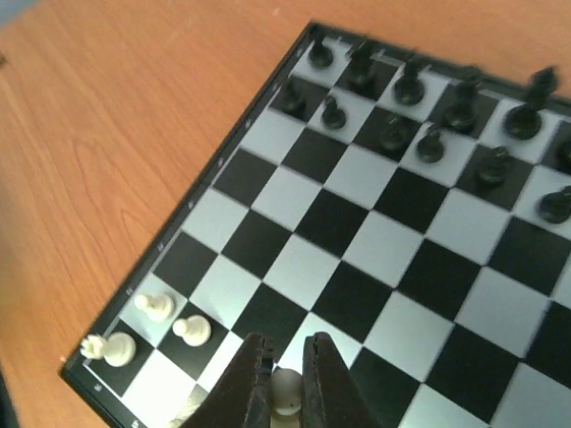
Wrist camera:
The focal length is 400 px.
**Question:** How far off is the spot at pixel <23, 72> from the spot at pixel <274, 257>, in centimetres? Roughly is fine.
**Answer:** It comes to 31 centimetres.

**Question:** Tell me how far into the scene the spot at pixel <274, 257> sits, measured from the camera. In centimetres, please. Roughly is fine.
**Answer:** Around 22 centimetres.

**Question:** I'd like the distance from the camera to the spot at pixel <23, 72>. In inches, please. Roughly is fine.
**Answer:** Roughly 14 inches.

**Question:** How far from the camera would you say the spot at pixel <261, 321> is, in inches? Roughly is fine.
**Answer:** The depth is 8 inches.

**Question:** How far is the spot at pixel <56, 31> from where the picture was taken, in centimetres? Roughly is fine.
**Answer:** 37 centimetres, roughly.

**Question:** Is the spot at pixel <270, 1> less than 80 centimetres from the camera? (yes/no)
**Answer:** Yes

